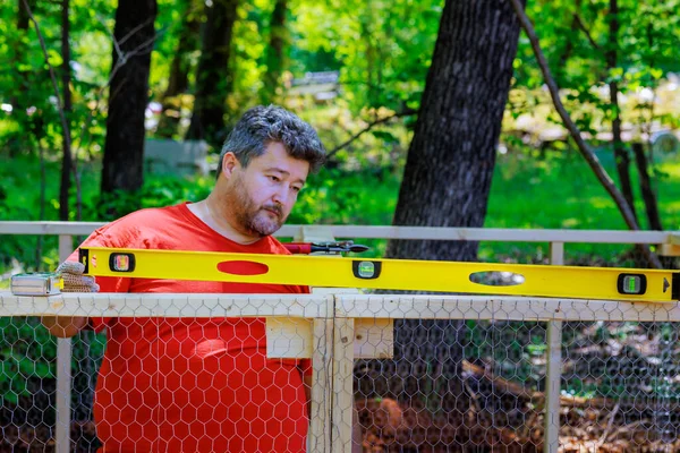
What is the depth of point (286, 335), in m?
4.014
